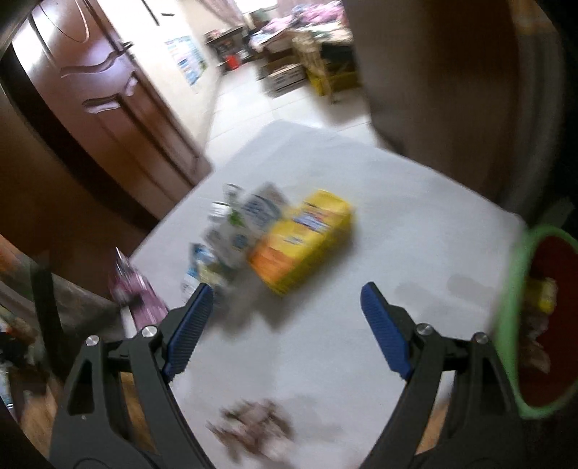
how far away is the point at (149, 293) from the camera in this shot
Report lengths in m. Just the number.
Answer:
0.253
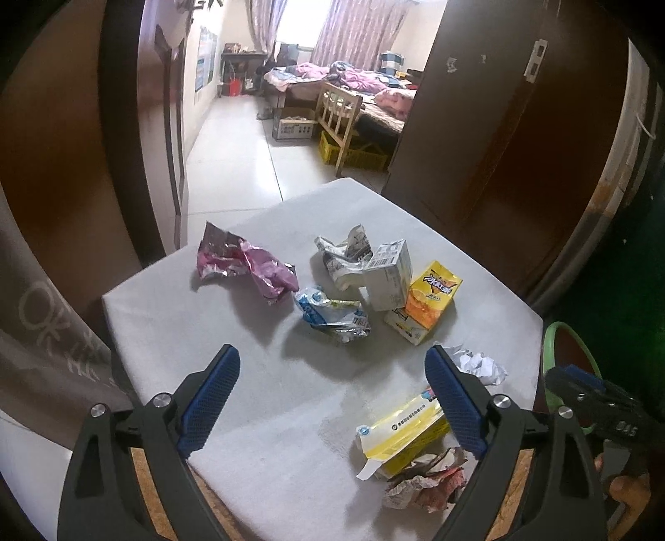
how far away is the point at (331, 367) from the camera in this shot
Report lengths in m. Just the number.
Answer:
0.265
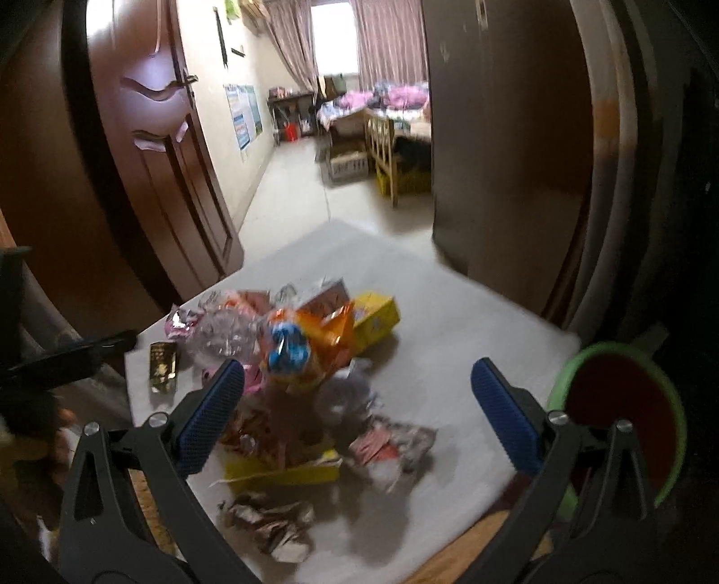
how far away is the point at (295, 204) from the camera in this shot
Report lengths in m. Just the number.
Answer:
1.820
